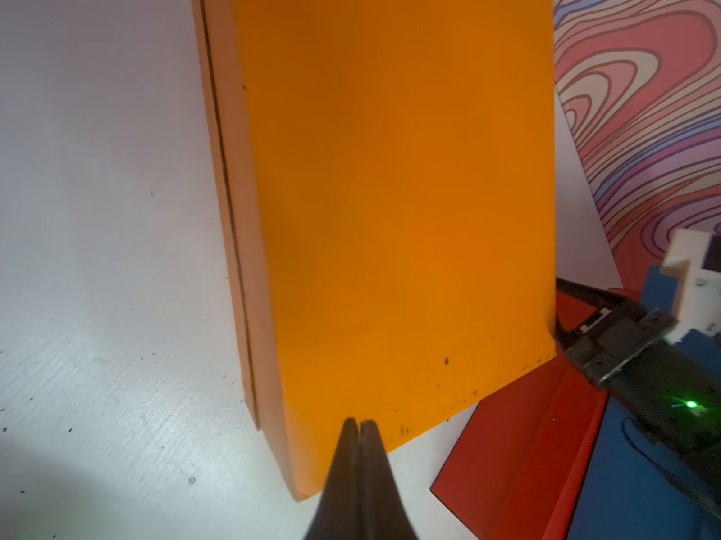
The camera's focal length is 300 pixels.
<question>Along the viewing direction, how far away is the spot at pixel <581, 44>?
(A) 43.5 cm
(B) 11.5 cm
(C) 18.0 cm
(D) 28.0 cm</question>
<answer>A</answer>
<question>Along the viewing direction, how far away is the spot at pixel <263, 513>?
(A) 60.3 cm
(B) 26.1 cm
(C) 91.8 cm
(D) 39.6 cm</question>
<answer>B</answer>
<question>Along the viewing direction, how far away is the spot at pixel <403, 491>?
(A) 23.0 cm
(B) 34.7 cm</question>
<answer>B</answer>
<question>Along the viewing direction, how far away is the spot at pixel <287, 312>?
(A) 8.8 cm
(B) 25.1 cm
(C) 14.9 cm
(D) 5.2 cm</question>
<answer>C</answer>
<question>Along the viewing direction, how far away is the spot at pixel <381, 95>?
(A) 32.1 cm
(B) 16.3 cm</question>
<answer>B</answer>
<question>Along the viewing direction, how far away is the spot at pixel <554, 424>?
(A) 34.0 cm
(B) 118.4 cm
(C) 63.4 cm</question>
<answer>A</answer>
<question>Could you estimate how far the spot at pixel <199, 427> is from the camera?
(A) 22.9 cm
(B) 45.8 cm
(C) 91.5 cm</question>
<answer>A</answer>
